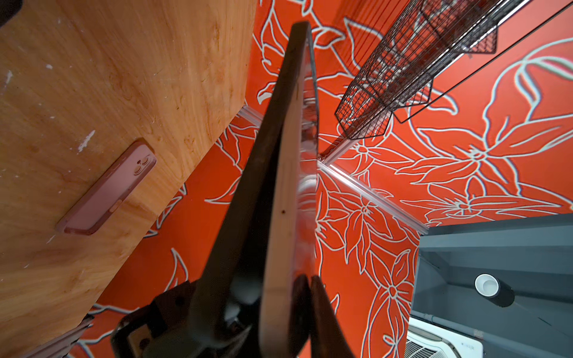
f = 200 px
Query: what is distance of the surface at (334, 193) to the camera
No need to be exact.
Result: 84 cm.
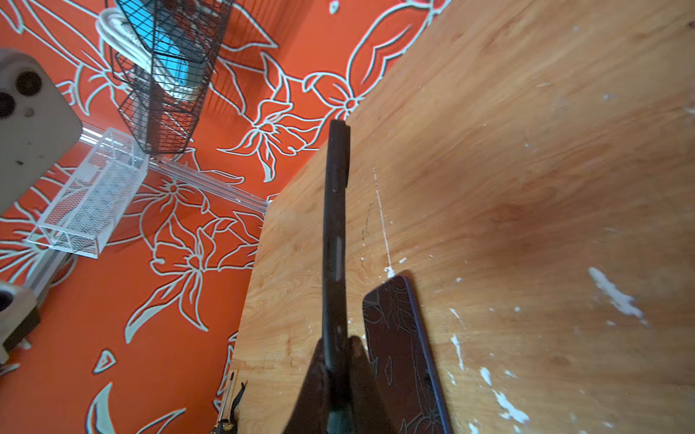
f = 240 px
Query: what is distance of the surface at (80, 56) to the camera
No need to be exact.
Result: 50 cm.
